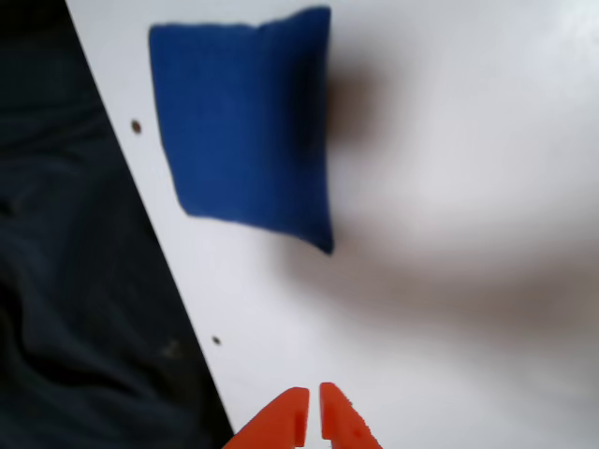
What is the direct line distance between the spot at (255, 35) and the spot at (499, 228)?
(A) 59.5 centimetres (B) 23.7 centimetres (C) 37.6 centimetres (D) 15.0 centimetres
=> (D) 15.0 centimetres
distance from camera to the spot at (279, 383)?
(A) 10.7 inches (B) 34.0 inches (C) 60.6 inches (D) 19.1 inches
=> (A) 10.7 inches
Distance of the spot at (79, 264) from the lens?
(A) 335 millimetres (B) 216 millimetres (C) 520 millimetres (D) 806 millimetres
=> (A) 335 millimetres
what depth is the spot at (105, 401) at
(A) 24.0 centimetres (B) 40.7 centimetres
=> (B) 40.7 centimetres
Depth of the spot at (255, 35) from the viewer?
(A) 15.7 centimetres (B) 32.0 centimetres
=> (A) 15.7 centimetres
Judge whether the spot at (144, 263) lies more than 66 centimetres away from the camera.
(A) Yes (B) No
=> (B) No
